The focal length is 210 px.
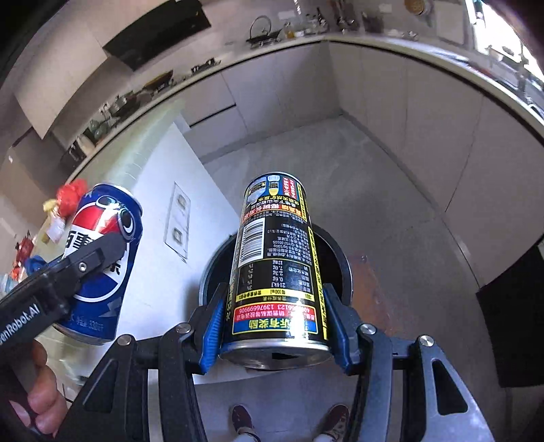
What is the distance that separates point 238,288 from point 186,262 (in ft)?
1.241

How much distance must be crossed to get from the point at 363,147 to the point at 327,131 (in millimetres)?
384

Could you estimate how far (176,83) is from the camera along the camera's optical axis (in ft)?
4.079

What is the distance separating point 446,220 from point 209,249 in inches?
43.82

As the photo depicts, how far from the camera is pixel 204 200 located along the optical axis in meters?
0.643

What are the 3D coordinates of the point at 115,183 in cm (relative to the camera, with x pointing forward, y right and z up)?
(24.9, -24.6, 7.9)

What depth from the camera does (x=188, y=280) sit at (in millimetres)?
412

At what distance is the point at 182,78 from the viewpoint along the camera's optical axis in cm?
132.7

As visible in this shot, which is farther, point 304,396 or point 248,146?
point 248,146

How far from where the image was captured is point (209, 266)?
1.122 ft

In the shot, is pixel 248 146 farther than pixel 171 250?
Yes

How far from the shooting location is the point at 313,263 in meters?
0.102

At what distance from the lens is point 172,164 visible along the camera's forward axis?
0.493 meters

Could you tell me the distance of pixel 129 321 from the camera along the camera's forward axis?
0.724ft

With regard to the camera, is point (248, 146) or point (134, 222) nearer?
point (134, 222)

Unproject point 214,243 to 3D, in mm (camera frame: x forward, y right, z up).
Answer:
(606, -178, -28)

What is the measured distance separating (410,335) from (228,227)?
2.929ft

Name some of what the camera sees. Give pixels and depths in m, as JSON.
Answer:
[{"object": "black can", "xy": [275, 269], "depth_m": 0.091}]
